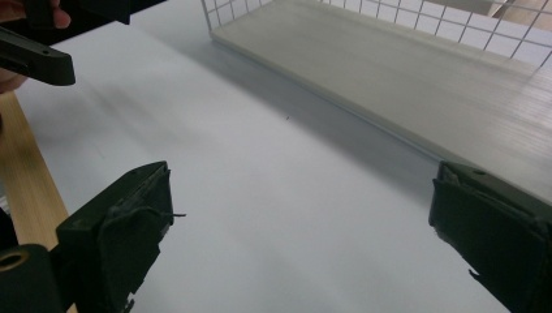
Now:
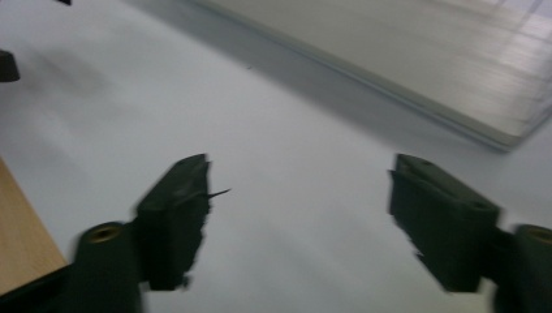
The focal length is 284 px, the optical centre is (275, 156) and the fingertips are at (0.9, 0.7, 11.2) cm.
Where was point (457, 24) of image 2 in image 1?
[496, 84]
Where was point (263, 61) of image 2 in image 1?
[301, 112]
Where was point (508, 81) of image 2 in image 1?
out of view
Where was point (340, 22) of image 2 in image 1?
[377, 78]
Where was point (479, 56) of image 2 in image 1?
[522, 119]
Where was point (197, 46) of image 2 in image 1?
[239, 93]
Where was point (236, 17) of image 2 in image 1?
[277, 69]
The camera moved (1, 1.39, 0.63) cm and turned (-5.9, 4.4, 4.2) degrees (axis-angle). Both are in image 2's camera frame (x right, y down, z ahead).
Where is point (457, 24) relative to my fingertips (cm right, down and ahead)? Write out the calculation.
In image 1: (496, 84)
Lens distortion: small
Corrected for the turn = (496, 84) rotated by (5.9, -4.4, -4.2) degrees = (463, 42)
Disparity in y = 42 - 24 = 18 px
Pixels from centre = 42 - 156 = -114 px
Depth = (focal length * move down - pixels from centre * move ahead) / disparity = (284 * 1.39 - (-114) * 0.63) / 18 = (394.76 - (-71.82)) / 18 = 466.58 / 18 = 25.9 cm
Right of the camera ~ 16.8 cm
Down from the camera ~ -12.2 cm
From the fingertips = (right, down, depth) - fingertips = (16.8, -12.2, 25.9) - (0.9, 0.7, 11.2) = (15.9, -12.9, 14.7) cm
Between the fingers? no
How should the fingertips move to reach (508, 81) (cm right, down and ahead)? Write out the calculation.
In image 1: out of view, so can't triangulate
Depth ~ 21.0 cm
Right of the camera ~ 17.4 cm
Down from the camera ~ -5.6 cm
From the fingertips = (right, down, depth) - fingertips = (17.4, -5.6, 21.0) - (0.9, 0.7, 11.2) = (16.5, -6.3, 9.8) cm
Between the fingers? no
